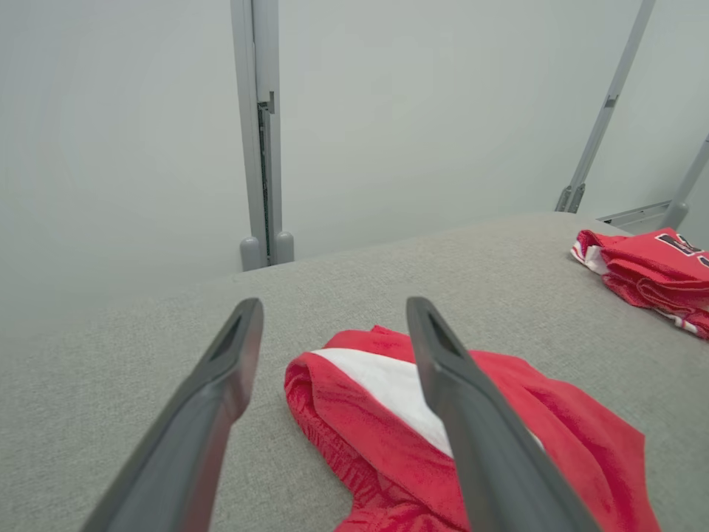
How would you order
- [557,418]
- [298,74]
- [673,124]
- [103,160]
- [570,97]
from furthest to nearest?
[673,124]
[570,97]
[298,74]
[103,160]
[557,418]

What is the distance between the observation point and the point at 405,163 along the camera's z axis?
0.82 m

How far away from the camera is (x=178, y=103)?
55.8 cm

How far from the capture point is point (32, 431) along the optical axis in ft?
0.72

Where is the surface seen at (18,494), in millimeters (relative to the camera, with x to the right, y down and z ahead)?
(-191, 130, 184)

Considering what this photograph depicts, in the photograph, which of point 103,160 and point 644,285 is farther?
point 103,160

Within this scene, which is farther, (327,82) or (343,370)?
(327,82)

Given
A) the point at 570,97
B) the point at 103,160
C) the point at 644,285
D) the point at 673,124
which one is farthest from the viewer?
the point at 673,124

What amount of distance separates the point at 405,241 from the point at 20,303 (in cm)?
65.3

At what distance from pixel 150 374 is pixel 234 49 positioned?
515 mm

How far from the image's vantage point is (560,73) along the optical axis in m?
0.91

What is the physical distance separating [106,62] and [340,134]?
389 millimetres

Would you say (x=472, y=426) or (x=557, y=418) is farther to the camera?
(x=557, y=418)

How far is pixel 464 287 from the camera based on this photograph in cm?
39.3

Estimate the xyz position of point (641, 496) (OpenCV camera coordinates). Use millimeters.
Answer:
(142, 114, 171)

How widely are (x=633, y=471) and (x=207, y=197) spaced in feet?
2.19

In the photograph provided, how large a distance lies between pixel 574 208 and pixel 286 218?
3.281 feet

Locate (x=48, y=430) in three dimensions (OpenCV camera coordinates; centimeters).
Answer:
(-20.1, 10.8, 22.0)

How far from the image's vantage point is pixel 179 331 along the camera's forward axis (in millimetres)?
310

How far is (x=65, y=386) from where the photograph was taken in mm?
251

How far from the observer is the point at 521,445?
0.199ft

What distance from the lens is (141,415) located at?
9.16 inches

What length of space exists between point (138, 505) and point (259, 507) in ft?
0.56
